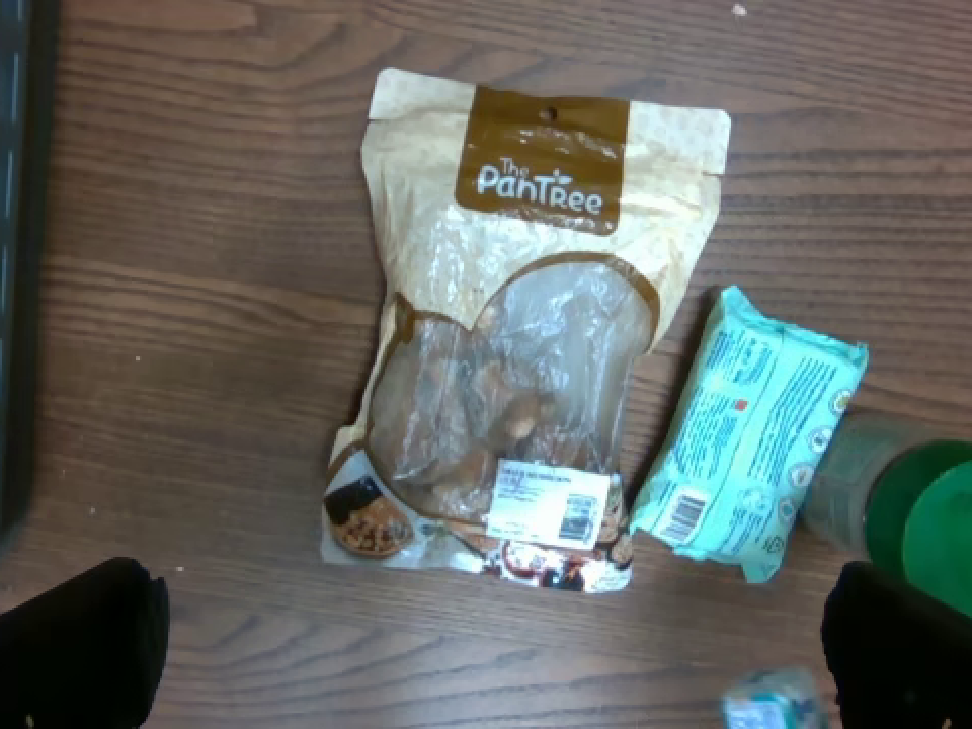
1. Set the gripper width for the white barcode label @ (549, 499): how wide is it, in cm?
4.8 cm
2. Not the length, the width: how wide is the snack pouch @ (776, 375), in cm?
7.0 cm
3. How long is the snack pouch @ (776, 375) please, in cm?
11.9 cm
